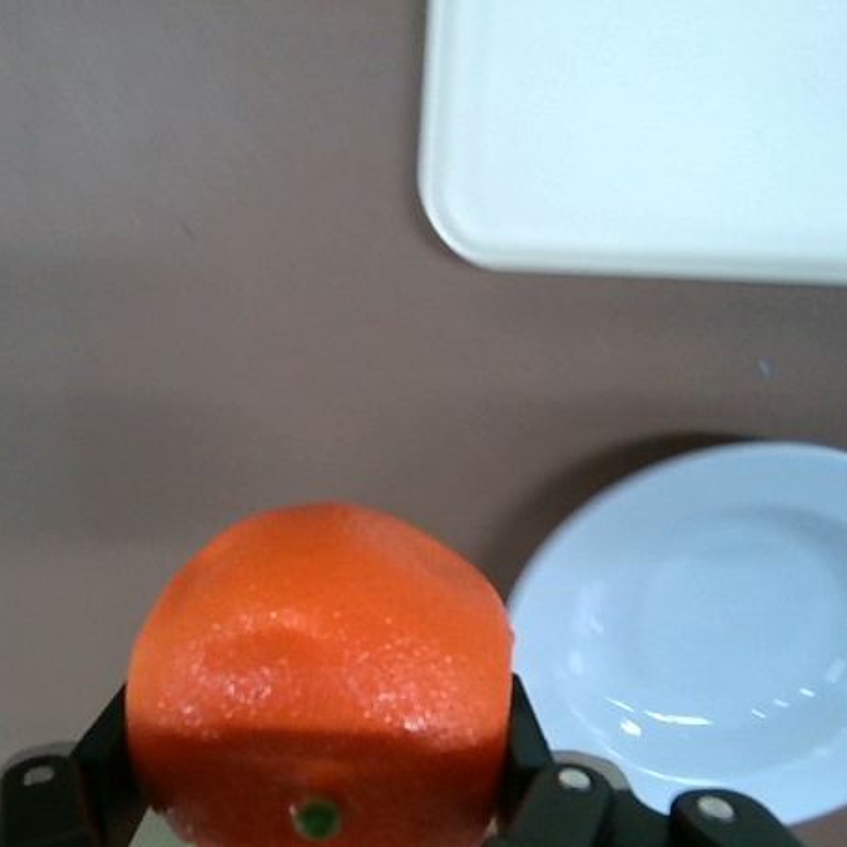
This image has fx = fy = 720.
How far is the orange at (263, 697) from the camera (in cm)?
12.9
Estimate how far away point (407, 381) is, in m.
0.335
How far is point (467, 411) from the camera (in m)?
0.338
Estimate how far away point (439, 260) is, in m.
0.314
